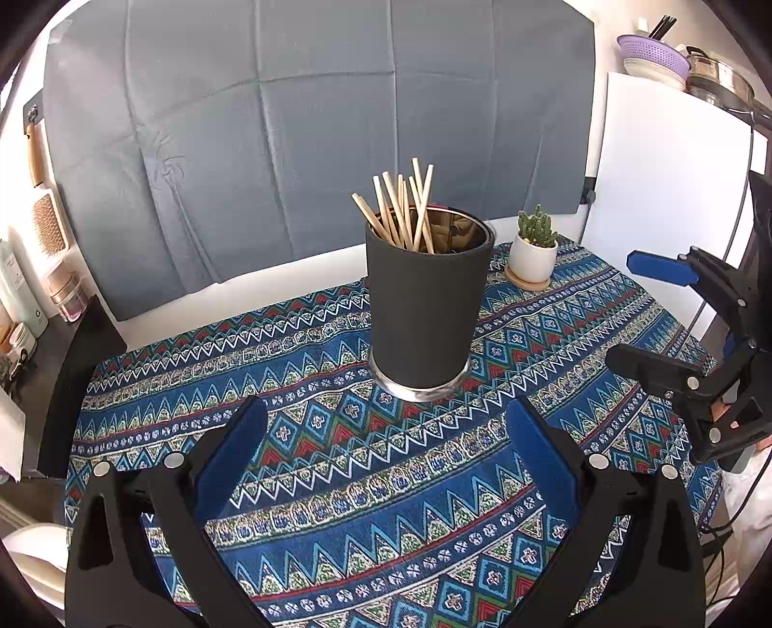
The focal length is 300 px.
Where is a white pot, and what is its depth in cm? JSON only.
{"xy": [531, 262], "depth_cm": 41.6}
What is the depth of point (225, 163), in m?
0.349
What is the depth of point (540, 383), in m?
0.300
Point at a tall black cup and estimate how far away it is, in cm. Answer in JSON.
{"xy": [424, 299], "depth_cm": 22.1}
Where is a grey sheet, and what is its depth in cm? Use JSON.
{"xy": [215, 136], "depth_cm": 31.7}
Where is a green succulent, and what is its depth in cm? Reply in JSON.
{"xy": [537, 232], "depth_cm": 40.1}
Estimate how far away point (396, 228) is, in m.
0.260
